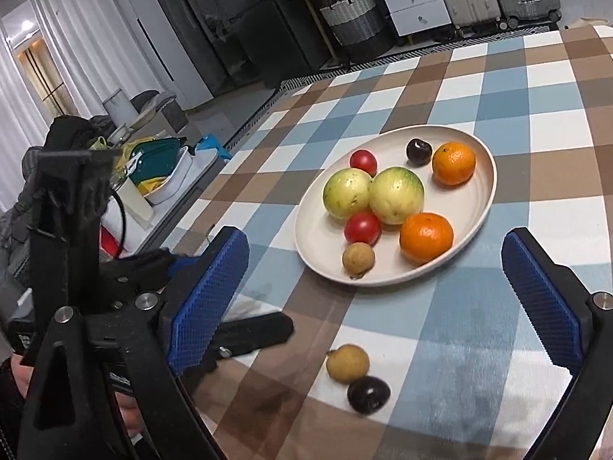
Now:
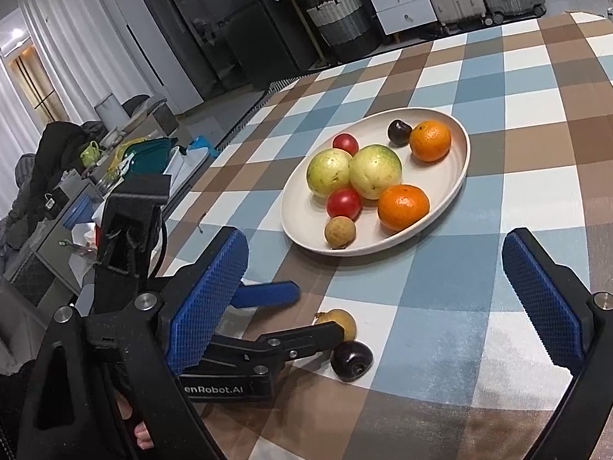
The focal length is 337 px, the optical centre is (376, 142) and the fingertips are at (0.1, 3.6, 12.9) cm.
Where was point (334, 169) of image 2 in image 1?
[352, 191]
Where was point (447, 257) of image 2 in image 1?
[470, 291]
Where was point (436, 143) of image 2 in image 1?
[460, 166]
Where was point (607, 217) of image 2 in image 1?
out of view
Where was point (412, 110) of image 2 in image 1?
[433, 128]
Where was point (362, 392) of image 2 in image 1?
[380, 427]
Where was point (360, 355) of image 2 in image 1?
[378, 391]
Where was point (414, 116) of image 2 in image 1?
[435, 134]
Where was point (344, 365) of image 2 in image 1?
[361, 399]
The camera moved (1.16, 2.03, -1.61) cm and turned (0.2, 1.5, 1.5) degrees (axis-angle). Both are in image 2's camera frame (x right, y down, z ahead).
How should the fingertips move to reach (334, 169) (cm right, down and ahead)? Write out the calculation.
Match in image 1: (352, 191)
Lens distortion: small
Corrected for the turn = (352, 191) rotated by (-0.2, -1.5, -1.5) degrees = (344, 193)
Parallax in y = 193 - 169 = 24 px
Pixels from centre = 193 - 142 = 51 px
Depth = (focal length * move down - pixels from centre * move ahead) / parallax = (337 * 2.03 - 51 * (-1.61)) / 24 = (684.11 - (-82.11)) / 24 = 766.22 / 24 = 31.9 cm
Right of the camera = (x - centre x) * depth / focal length = (334 - 376) * 31.9 / 337 = -4.0 cm
Down from the camera = (y - centre y) * depth / focal length = (169 - 142) * 31.9 / 337 = 2.6 cm
Offset = (right, down, depth) - fingertips = (-4.0, 2.6, 31.9) - (0.1, 3.6, 12.9) = (-4.1, -1.0, 19.0) cm
Between the fingers? no
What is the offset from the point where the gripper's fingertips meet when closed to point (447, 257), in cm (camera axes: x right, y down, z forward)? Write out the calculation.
Match in image 1: (470, 291)
Lens distortion: too large to triangulate
Depth: about 23.5 cm
Right of the camera: about 5.3 cm
Down from the camera: about 8.5 cm
Offset = (right, down, depth) - fingertips = (5.3, 8.5, 23.5) - (0.1, 3.6, 12.9) = (5.2, 4.9, 10.6) cm
Between the fingers? no
